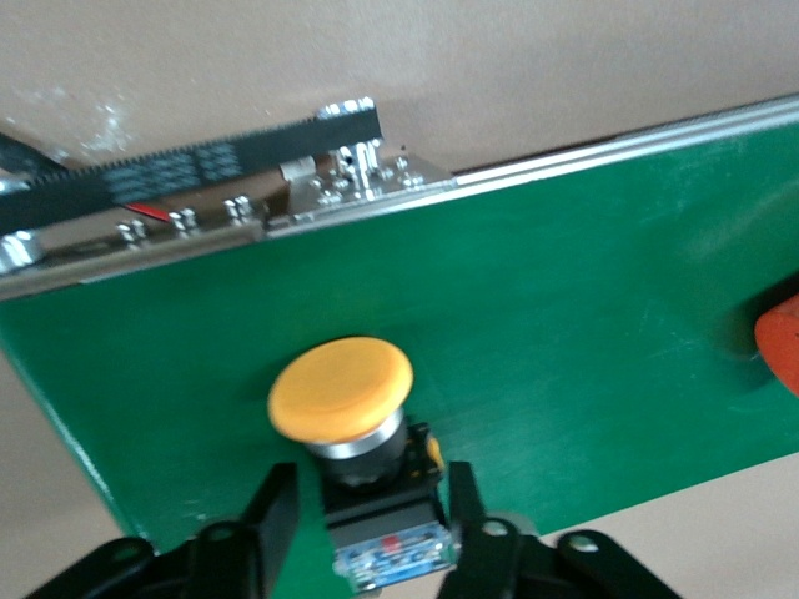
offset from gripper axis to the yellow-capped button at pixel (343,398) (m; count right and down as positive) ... (-0.006, -0.039)
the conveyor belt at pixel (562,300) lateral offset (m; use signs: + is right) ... +0.062
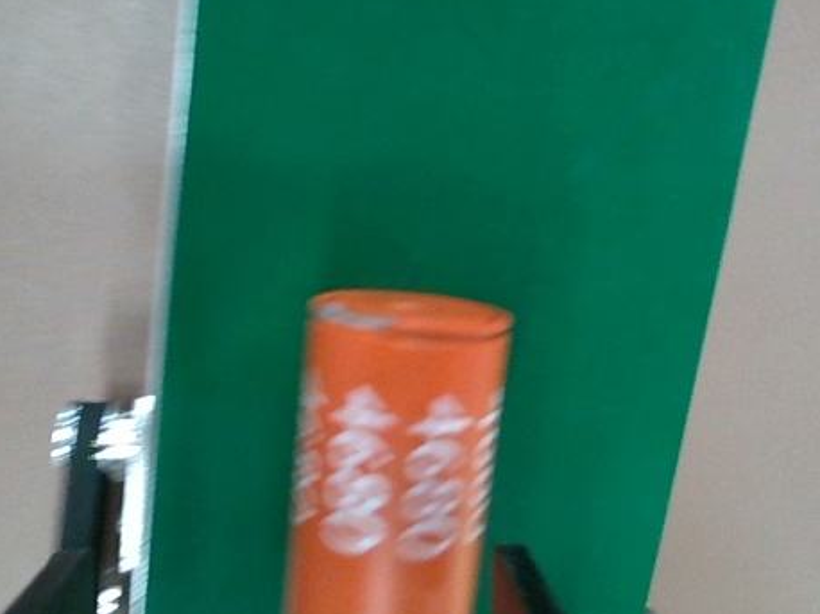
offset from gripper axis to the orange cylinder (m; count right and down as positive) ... (+0.023, -0.028)
